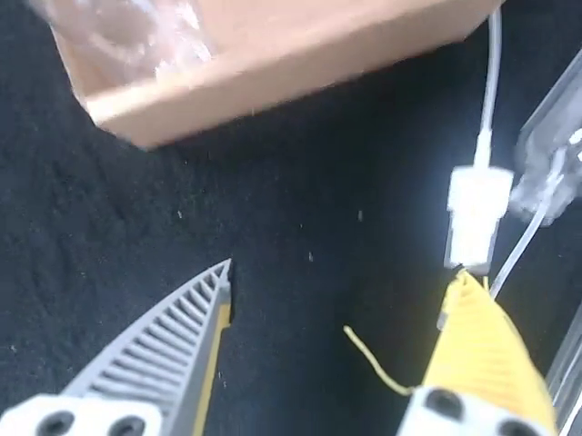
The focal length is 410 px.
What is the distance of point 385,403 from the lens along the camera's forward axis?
181 mm

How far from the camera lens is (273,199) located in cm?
18.9

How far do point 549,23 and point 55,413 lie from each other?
0.244 meters

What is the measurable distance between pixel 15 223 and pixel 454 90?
0.211 metres

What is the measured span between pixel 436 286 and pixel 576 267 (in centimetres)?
6.5

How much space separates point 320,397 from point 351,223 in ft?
0.255

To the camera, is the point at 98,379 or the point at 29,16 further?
the point at 29,16

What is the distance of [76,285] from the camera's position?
0.185 m

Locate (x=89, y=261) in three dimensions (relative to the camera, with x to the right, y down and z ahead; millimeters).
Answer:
(-86, 22, 186)

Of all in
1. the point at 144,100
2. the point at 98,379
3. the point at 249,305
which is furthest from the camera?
the point at 249,305

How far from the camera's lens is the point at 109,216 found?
18.8 cm

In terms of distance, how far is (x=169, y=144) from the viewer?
0.626 ft

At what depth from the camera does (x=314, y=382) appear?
18.2cm

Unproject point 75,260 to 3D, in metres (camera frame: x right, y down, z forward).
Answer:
(-0.092, 0.021, 0.186)

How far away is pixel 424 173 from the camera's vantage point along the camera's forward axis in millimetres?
190

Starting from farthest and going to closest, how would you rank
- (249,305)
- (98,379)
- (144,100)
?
(249,305) > (144,100) > (98,379)

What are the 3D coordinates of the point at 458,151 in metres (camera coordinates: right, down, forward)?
(0.082, -0.028, 0.190)

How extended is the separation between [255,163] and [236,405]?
0.108 meters

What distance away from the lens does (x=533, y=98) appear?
0.633 ft

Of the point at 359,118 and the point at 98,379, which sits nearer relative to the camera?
the point at 98,379

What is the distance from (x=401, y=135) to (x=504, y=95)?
0.052 meters

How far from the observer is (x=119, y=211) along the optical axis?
0.188 m

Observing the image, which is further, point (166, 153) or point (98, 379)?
point (166, 153)
